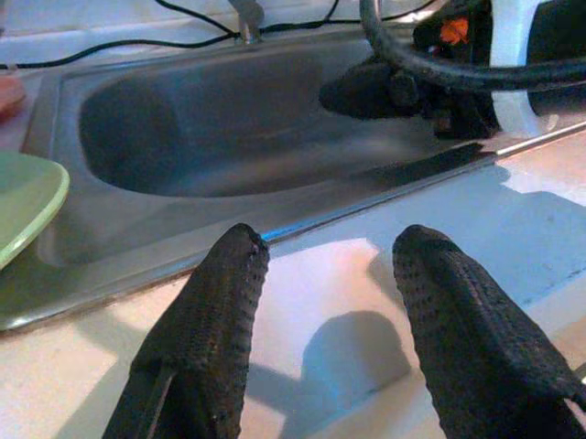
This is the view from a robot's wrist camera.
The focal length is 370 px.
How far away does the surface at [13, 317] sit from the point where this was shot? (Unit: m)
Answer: 0.124 metres
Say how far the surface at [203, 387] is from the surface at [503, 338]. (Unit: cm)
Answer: 4.9 centimetres
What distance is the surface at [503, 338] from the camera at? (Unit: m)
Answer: 0.060 metres
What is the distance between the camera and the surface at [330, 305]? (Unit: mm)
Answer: 132 millimetres
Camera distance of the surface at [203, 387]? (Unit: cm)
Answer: 5.9 centimetres
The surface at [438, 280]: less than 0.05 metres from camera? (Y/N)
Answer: N
